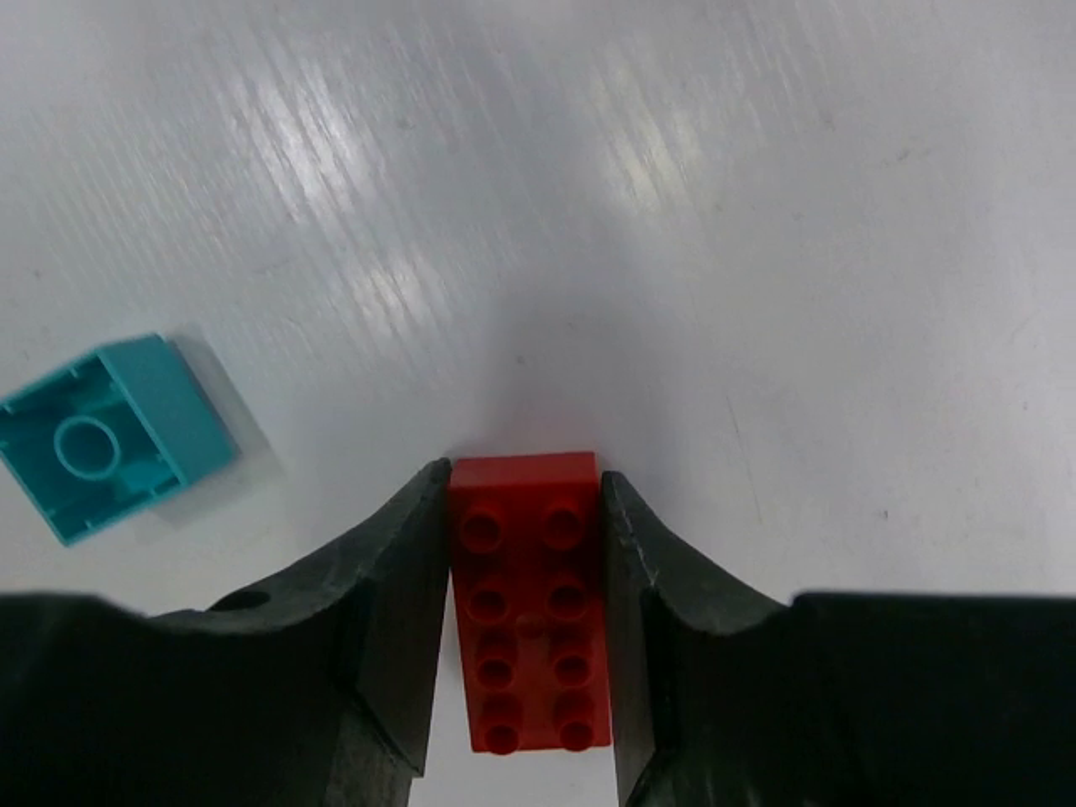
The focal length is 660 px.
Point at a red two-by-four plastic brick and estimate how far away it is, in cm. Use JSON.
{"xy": [522, 511], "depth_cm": 12.9}
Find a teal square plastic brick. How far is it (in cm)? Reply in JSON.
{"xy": [113, 432], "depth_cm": 12.3}
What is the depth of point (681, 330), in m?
0.14
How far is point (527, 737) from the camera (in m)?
0.14
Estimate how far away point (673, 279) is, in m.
0.13
